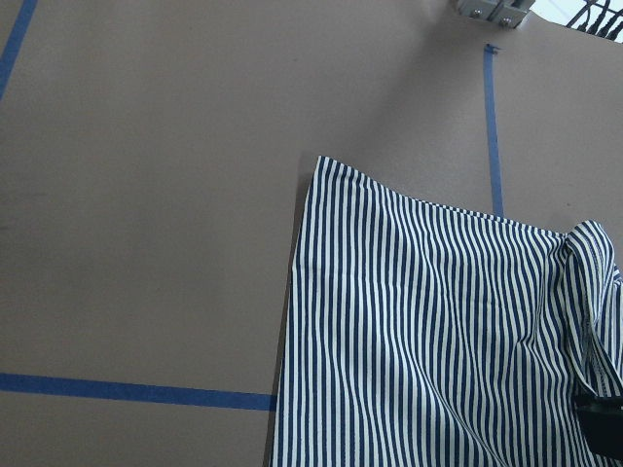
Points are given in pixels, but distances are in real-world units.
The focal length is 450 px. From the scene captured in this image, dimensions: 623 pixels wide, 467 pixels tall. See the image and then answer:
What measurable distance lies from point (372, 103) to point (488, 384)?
24.5 centimetres

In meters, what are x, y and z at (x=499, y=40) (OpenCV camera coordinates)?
(0.188, -0.196, 0.453)

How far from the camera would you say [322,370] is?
0.308m

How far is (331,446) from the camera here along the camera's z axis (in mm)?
294

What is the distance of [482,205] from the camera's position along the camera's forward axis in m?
0.386

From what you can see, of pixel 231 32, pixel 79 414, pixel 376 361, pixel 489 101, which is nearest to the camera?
pixel 79 414

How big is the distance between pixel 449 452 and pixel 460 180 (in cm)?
21.4

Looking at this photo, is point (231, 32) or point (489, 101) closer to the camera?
point (231, 32)

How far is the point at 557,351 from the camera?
35.0 cm

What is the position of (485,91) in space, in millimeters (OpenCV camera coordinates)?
(163, -136, 427)

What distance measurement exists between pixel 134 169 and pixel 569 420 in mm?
369

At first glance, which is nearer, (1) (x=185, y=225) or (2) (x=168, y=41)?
(1) (x=185, y=225)

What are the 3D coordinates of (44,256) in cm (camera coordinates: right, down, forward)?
(-17.4, 1.3, 29.4)

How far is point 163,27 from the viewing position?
370 millimetres

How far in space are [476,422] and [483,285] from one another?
101 mm

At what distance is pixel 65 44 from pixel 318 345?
29.7 cm

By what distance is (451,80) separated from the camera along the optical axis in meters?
0.422

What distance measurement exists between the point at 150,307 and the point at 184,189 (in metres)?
0.089

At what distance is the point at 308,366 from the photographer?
307mm

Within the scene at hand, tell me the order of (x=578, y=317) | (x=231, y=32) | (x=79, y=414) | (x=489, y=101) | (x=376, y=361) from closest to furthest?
(x=79, y=414)
(x=376, y=361)
(x=578, y=317)
(x=231, y=32)
(x=489, y=101)

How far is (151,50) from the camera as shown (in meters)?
0.361

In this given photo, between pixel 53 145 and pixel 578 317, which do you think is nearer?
pixel 53 145

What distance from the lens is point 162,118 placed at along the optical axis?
13.55 inches
